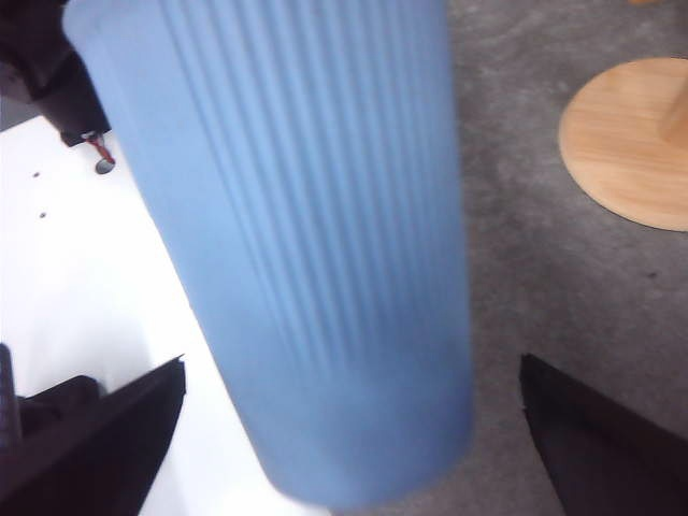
Prompt: Which lies at the greater depth: the point at (243, 432) or the point at (498, 181)? Use a full sentence.
Response: Ranking the point at (243, 432) and the point at (498, 181) by depth, the farther comes out as the point at (498, 181).

